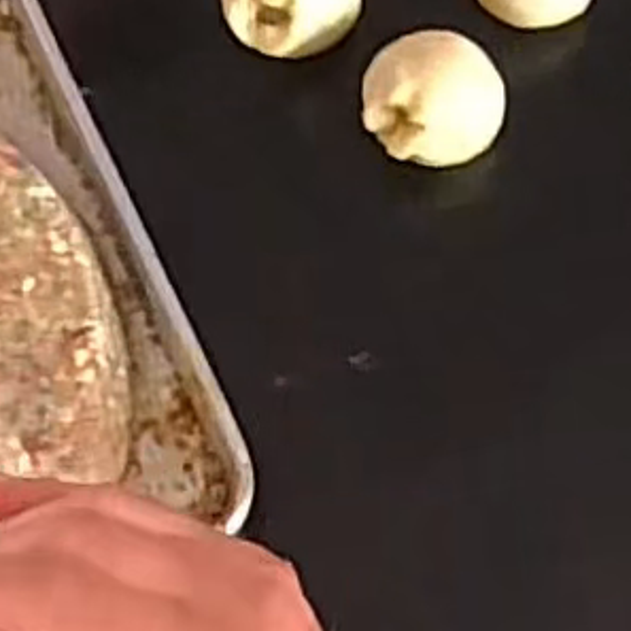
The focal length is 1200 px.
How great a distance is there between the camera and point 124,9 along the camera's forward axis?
0.777 metres

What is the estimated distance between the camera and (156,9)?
30.41 inches

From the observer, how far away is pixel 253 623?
10.85 inches

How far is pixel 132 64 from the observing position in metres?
0.746

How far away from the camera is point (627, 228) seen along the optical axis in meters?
0.678

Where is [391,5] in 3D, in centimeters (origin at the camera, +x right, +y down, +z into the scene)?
(4.6, -18.7, 71.1)

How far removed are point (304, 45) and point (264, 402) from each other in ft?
0.656

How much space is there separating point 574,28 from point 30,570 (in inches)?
21.08

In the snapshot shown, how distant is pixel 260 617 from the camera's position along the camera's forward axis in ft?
0.913

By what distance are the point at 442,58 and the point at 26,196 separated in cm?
22.9

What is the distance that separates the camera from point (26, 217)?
622 mm

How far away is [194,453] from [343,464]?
0.083 metres

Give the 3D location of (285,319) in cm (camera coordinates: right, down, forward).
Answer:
(-1.6, 0.2, 67.7)

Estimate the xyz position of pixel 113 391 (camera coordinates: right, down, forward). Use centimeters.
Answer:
(-9.6, 3.5, 59.5)

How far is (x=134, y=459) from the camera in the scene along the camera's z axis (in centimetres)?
62.9

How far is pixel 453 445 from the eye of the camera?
66.8 cm
